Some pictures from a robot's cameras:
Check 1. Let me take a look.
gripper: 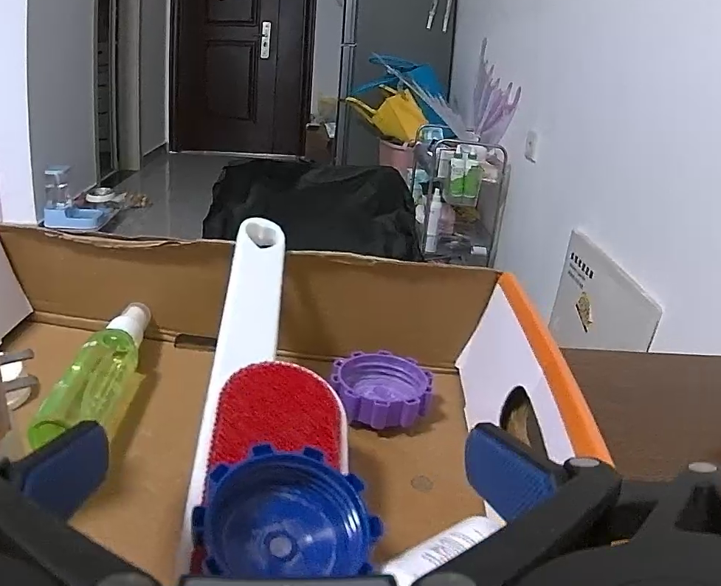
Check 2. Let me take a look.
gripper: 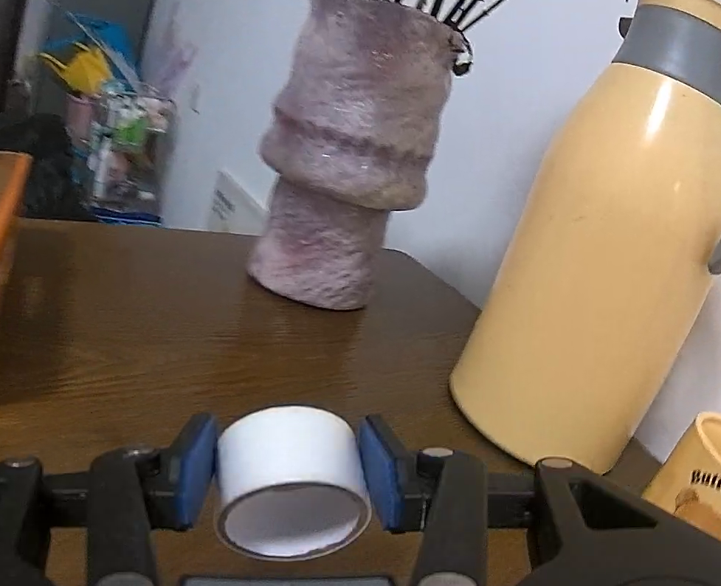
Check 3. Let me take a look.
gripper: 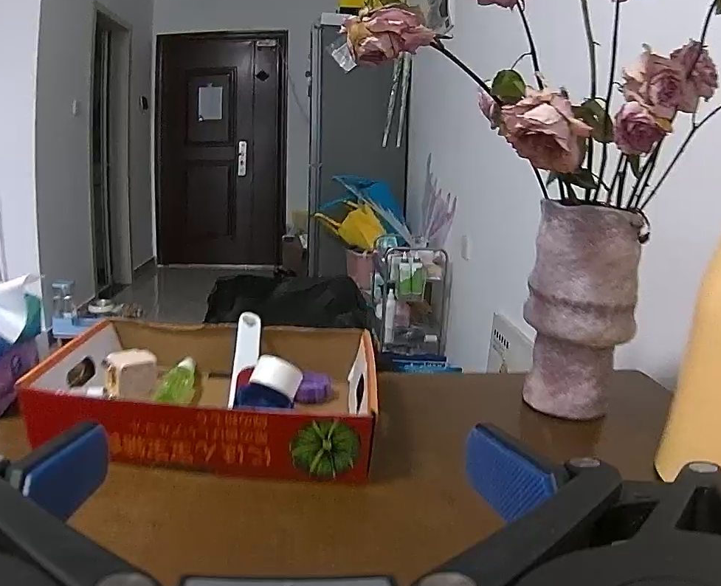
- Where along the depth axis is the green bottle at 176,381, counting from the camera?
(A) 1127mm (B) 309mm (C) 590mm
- (C) 590mm
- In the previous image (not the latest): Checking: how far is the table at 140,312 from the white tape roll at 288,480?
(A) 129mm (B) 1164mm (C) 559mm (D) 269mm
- (D) 269mm
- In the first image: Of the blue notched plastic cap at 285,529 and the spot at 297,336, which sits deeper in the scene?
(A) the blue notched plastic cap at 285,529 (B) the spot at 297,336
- (B) the spot at 297,336
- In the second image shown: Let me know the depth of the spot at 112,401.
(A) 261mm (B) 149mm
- (A) 261mm
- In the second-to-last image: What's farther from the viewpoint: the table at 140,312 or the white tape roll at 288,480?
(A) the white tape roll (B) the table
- (B) the table
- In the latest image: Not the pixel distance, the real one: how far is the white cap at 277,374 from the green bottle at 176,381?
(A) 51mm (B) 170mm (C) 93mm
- (B) 170mm
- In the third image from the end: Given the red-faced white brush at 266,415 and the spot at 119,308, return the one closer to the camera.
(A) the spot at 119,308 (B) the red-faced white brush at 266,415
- (B) the red-faced white brush at 266,415
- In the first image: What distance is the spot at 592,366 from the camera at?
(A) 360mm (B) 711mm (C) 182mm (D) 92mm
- (A) 360mm
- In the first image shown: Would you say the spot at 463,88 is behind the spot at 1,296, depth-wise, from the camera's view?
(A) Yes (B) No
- (A) Yes
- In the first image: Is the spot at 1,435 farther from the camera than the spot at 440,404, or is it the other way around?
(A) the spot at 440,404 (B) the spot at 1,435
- (A) the spot at 440,404
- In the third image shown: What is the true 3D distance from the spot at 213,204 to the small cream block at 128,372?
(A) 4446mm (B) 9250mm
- (A) 4446mm
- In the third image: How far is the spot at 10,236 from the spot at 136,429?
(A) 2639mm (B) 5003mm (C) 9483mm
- (A) 2639mm
